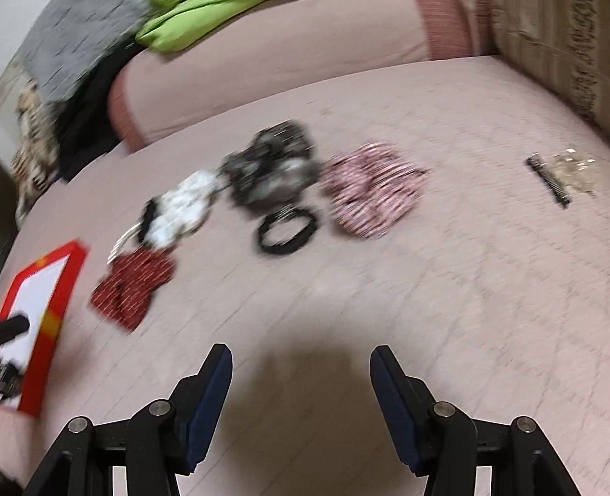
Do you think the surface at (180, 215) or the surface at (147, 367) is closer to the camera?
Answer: The surface at (147, 367)
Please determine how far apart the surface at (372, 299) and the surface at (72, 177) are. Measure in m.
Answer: ~0.847 m
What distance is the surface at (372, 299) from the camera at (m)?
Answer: ~0.188 m
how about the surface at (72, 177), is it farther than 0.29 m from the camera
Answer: Yes
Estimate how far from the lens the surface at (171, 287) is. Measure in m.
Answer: ~0.257 m
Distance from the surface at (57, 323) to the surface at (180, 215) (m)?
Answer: ~0.228 m
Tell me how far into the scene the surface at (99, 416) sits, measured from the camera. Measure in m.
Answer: ~0.182 m
